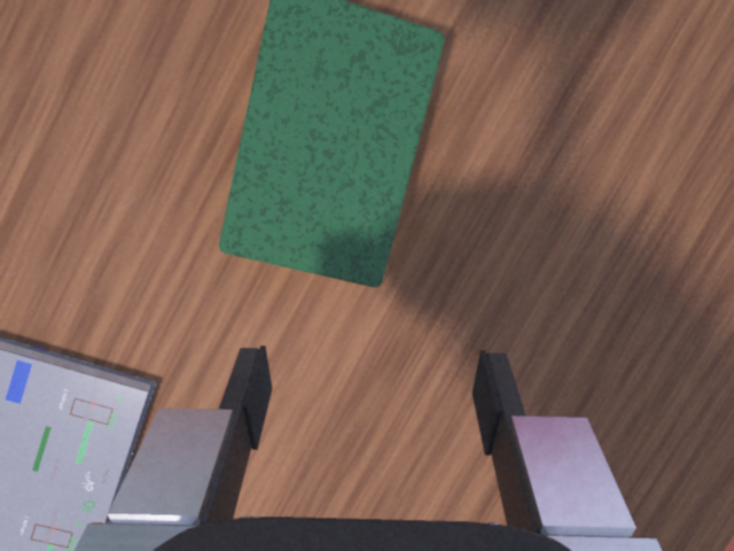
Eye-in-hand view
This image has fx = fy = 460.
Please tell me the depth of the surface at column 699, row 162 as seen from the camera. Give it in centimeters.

23.2

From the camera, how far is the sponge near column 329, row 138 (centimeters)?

17.9

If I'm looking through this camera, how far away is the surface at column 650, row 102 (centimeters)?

22.4

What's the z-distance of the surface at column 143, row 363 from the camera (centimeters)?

21.5

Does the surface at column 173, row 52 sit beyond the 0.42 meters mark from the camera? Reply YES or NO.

NO

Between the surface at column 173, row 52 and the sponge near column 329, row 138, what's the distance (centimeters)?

8.1

